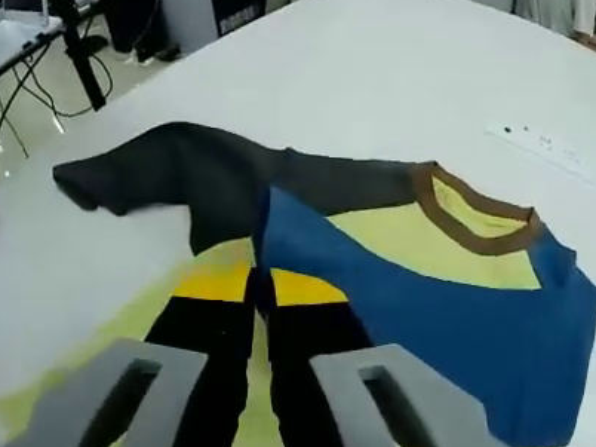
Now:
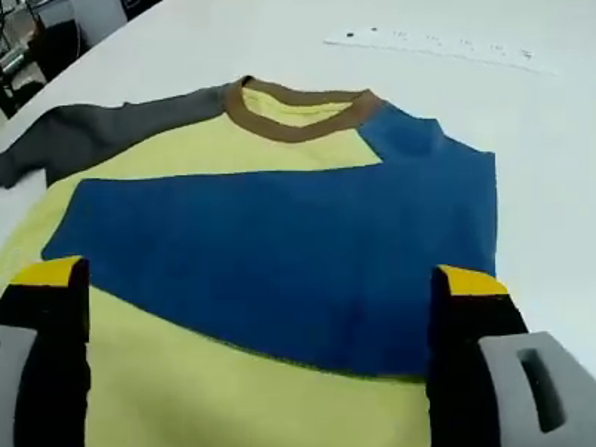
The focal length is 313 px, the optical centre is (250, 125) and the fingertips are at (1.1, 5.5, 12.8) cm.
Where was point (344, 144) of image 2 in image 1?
[517, 265]
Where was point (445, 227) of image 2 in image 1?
[567, 350]
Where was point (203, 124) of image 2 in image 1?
[398, 209]
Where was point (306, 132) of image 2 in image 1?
[488, 245]
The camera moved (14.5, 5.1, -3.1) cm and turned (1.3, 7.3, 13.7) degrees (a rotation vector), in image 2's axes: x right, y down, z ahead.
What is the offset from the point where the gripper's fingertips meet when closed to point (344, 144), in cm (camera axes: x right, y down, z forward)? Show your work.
Same point in image 1: (517, 265)
Lens distortion: too large to triangulate
Depth: about 21.6 cm
Right of the camera: about 6.7 cm
Down from the camera: about 1.4 cm
Offset = (right, down, depth) - fingertips = (6.7, 1.4, 21.6) - (1.1, 5.5, 12.8) = (5.6, -4.1, 8.8) cm
Between the fingers? no
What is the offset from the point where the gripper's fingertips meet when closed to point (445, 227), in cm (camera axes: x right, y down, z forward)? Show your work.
Same point in image 1: (567, 350)
Lens distortion: too large to triangulate
Depth: about 14.9 cm
Right of the camera: about 11.3 cm
Down from the camera: about 6.0 cm
Offset = (right, down, depth) - fingertips = (11.3, 6.0, 14.9) - (1.1, 5.5, 12.8) = (10.2, 0.5, 2.1) cm
Between the fingers? no
